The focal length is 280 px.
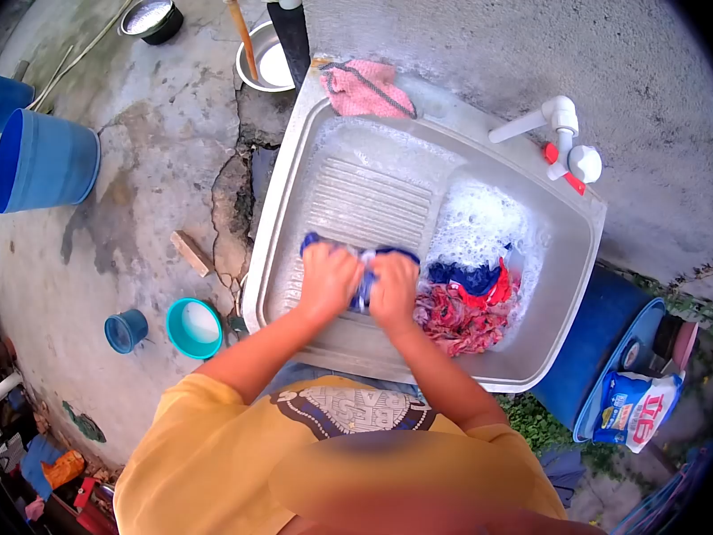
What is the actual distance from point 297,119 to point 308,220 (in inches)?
7.30

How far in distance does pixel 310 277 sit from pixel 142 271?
1.385 meters

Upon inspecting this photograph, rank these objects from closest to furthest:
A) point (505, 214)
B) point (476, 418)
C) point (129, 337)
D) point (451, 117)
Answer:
point (476, 418), point (451, 117), point (505, 214), point (129, 337)

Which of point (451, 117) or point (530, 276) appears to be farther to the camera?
point (530, 276)

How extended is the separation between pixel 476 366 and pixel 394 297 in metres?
0.456

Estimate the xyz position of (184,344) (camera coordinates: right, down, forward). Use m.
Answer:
(-0.888, 0.412, 1.188)

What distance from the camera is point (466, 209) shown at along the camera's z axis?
2.085ft

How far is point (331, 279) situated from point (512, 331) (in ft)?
2.010

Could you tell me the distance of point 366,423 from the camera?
273mm

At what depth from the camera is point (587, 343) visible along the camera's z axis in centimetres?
53.2

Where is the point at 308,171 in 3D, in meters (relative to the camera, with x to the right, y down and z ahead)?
(-0.088, -0.178, 0.484)

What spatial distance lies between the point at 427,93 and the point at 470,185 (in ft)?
0.935

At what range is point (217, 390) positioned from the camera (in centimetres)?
30.2

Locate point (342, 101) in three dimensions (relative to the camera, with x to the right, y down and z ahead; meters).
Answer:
(-0.020, -0.274, 0.394)

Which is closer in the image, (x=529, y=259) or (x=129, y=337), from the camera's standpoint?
(x=529, y=259)

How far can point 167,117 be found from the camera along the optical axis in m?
1.056

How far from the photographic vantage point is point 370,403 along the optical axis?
29.8 centimetres

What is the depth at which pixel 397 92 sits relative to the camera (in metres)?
0.365

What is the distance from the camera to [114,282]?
1.161m

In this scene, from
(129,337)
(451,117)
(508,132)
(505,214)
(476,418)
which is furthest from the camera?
(129,337)

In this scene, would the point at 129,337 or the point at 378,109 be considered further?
the point at 129,337

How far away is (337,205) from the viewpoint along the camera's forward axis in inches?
19.70

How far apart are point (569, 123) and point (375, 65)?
0.312 m
